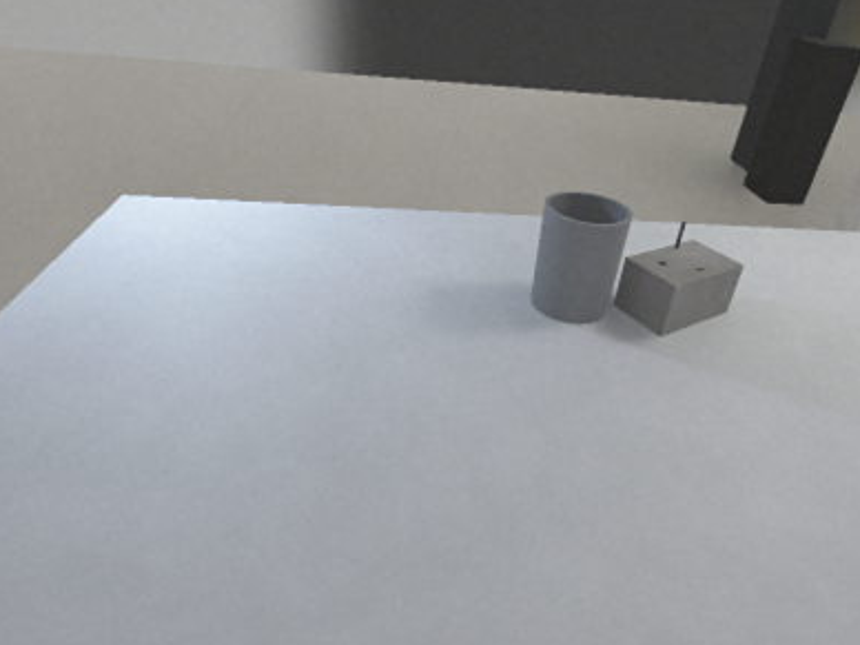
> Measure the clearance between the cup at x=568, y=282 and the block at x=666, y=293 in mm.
7
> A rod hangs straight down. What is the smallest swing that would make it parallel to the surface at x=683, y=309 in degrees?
0
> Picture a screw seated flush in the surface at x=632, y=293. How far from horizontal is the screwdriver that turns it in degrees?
0
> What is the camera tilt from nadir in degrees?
57
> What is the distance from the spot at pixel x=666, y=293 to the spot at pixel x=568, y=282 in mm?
96
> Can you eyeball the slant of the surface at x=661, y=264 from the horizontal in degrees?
2
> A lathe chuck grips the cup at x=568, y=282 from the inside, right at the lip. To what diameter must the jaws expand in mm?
77
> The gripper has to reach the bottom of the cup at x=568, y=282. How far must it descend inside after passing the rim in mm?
103
